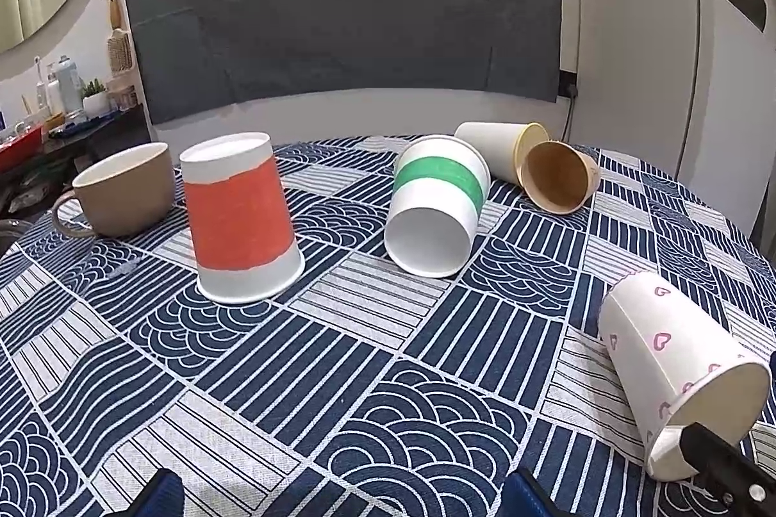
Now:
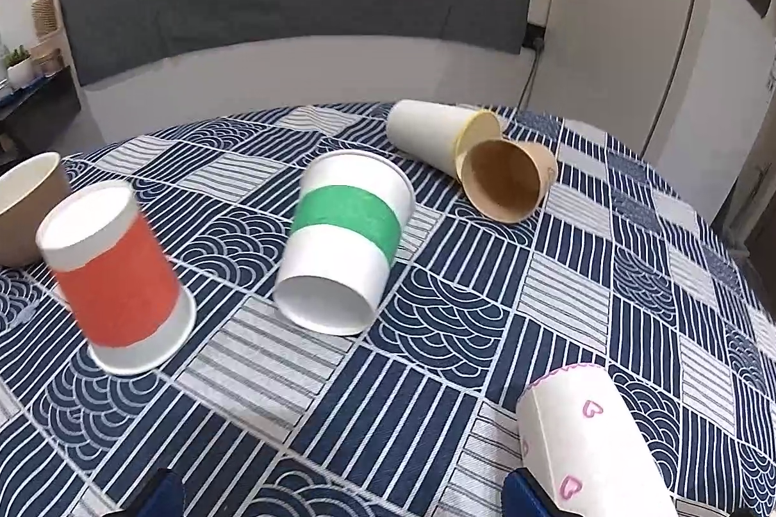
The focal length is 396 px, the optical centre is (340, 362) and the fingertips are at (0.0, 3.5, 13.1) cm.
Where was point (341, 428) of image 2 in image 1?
[449, 340]
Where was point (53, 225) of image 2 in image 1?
[194, 154]
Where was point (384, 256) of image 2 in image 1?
[475, 208]
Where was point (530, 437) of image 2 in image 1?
[617, 329]
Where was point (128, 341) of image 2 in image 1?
[249, 265]
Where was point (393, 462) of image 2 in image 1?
[500, 365]
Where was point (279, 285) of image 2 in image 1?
[389, 226]
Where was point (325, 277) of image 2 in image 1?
[434, 209]
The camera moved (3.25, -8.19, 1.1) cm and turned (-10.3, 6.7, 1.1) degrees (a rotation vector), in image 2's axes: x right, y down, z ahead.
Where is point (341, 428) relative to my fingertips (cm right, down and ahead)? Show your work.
Same point in image 1: (449, 340)
Lens distortion: small
With the camera's turn undone = (449, 340) rotated by (10.3, -6.7, -1.1) degrees = (402, 267)
Disparity in y = 267 − 428 = -161 px
Pixels from centre = 267 − 362 = -95 px
Depth = (focal length × move down − pixels from centre × move ahead) ÷ disparity = (396 × (-8.19) − (-95) × 1.1) ÷ (-161) = (-3243.24 − (-104.5)) ÷ (-161) = -3138.74 ÷ (-161) = 19.5 cm
Right of the camera = (x − centre x) × depth ÷ focal length = (341 − 340) × 19.5 ÷ 396 = 0.0 cm
Down from the camera = (y − centre y) × depth ÷ focal length = (428 − 362) × 19.5 ÷ 396 = 3.2 cm
Offset = (right, down, depth) − fingertips = (0.0, 3.2, 19.5) − (0.0, 3.5, 13.1) = (0.0, -0.3, 6.4) cm
Between the fingers? no
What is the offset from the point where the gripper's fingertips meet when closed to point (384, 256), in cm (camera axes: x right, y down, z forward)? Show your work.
Same point in image 1: (475, 208)
Lens distortion: too large to triangulate
Depth ≈ 19.8 cm
Right of the camera = (x − centre x) × depth ÷ focal length = (384 − 340) × 19.8 ÷ 396 = 2.2 cm
Down from the camera = (y − centre y) × depth ÷ focal length = (256 − 362) × 19.8 ÷ 396 = -5.3 cm
Offset = (right, down, depth) − fingertips = (2.2, -5.3, 19.8) − (0.0, 3.5, 13.1) = (2.2, -8.8, 6.7) cm
Between the fingers? no
